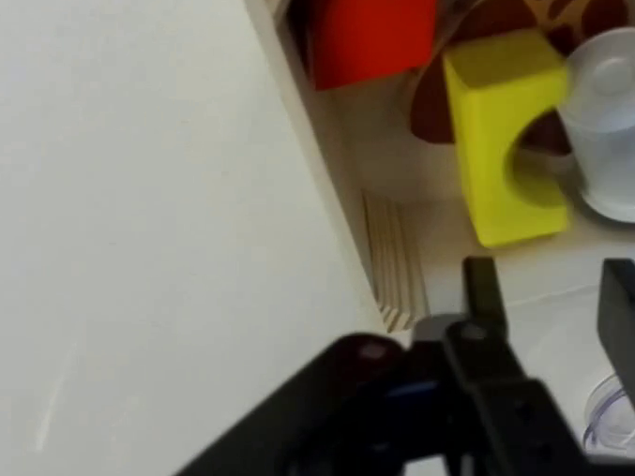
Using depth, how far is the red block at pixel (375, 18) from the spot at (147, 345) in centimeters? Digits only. 18.8
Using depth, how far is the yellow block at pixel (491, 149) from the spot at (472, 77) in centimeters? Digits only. 2.2
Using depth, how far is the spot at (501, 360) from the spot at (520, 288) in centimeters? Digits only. 10.8
